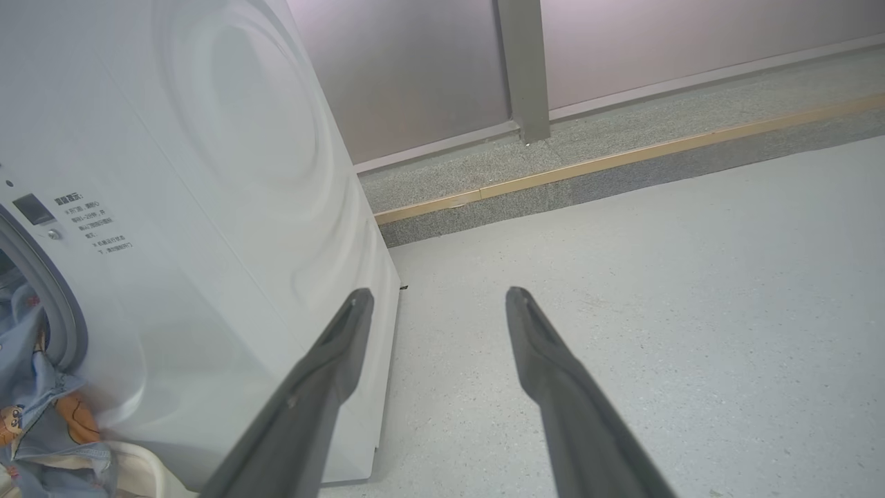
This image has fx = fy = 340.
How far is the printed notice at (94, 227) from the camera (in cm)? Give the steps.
Physical size ≈ 4.7 cm
Edges: (70, 193), (113, 253)
Size in the image = √((113 − 70)² + (253 − 193)²) = 74 px
Distance = focal length × physical size ÷ size in the image = 340 × 4.7 ÷ 74 = 21.6 cm
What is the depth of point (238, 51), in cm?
35.7
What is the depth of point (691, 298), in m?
0.605
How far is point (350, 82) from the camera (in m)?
0.991
